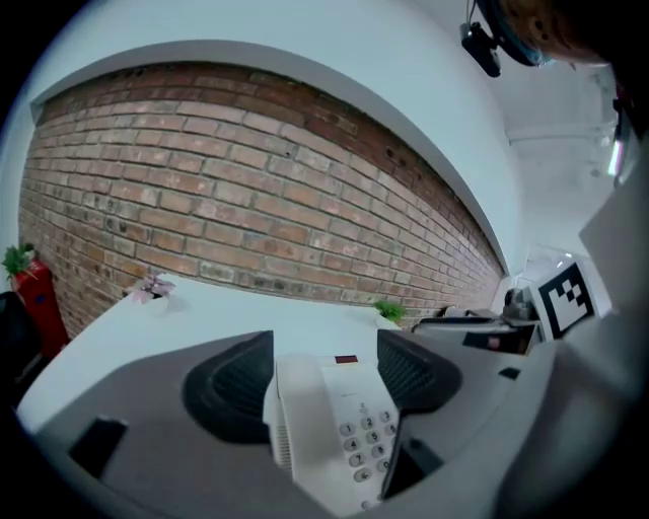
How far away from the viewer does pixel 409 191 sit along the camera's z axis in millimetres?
559

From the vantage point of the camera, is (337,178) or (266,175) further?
(337,178)

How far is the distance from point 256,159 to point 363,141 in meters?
0.361

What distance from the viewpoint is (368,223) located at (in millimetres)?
525

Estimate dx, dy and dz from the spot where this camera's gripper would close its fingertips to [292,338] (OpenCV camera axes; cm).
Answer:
(-8.1, 13.0, 21.2)

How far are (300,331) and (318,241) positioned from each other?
10.54 inches

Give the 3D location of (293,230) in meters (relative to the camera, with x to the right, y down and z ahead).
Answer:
(-0.092, -0.081, 0.444)

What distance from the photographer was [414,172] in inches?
21.57

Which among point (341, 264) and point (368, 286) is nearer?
point (341, 264)

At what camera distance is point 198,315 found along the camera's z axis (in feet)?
0.848

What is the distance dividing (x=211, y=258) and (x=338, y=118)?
0.593 m

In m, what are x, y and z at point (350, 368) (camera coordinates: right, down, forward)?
(0.036, 0.158, 0.189)

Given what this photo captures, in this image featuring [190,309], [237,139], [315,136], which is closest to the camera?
[190,309]

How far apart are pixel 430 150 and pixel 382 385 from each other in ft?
2.326

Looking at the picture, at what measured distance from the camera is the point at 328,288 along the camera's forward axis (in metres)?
0.526

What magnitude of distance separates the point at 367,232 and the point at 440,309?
0.867 metres

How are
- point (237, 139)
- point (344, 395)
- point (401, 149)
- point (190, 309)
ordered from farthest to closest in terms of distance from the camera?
point (401, 149)
point (237, 139)
point (190, 309)
point (344, 395)

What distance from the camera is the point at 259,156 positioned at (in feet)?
1.192

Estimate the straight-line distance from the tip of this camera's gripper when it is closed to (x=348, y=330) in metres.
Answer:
0.339

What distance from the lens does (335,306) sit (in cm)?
53.2

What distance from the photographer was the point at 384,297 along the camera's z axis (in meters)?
0.640

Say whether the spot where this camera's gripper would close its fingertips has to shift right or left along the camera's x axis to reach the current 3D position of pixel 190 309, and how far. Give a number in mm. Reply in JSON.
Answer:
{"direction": "left", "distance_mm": 302}

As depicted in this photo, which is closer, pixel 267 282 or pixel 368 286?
pixel 267 282

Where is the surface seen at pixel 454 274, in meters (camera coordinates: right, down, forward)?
(0.876, 0.110, 0.851)

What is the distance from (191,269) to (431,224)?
0.971 meters

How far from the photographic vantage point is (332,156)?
0.429 meters

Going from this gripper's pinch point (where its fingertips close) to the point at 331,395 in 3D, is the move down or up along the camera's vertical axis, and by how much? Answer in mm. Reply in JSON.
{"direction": "down", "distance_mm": 109}
